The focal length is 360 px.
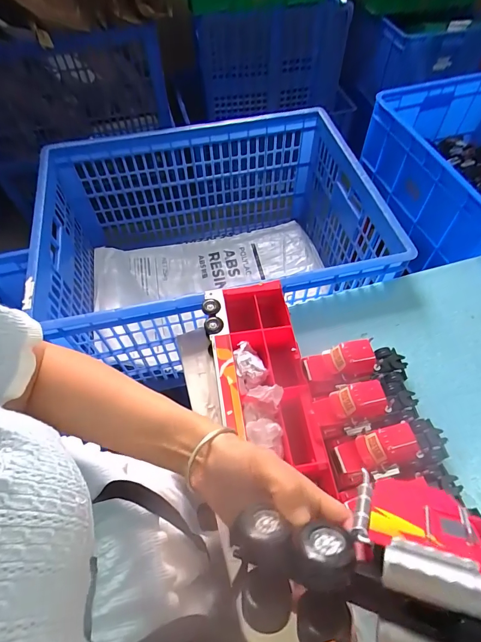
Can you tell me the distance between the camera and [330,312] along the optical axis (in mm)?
793

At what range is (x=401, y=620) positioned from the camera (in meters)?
0.211

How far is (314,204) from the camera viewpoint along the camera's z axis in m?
1.292

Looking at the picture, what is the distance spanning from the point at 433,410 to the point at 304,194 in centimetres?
90.9

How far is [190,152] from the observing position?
3.652 feet

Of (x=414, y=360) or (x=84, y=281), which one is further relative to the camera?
(x=84, y=281)

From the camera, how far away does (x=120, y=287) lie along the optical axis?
1260 mm

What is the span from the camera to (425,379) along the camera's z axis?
0.695m

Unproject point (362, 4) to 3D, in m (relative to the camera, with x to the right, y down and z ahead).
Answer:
(0.562, -1.460, 1.648)

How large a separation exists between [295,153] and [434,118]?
0.499 metres

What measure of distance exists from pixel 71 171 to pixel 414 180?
1.023m

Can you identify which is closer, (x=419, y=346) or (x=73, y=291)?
(x=419, y=346)

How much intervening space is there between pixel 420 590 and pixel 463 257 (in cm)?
90.4

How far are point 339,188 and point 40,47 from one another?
47.33 inches

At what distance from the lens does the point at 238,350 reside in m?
0.643

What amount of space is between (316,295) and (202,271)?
58.0 cm

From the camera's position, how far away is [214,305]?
681 millimetres

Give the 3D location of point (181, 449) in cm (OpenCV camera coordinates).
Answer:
(-5.0, 10.7, 29.9)

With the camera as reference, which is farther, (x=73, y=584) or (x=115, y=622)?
(x=115, y=622)

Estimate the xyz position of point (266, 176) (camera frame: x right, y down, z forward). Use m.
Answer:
(0.094, -0.512, 1.267)

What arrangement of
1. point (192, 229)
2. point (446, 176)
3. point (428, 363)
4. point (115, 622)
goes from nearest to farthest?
point (115, 622)
point (428, 363)
point (446, 176)
point (192, 229)

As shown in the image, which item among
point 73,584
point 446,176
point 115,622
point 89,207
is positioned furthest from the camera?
point 89,207

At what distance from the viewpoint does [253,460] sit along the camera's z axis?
0.815 ft
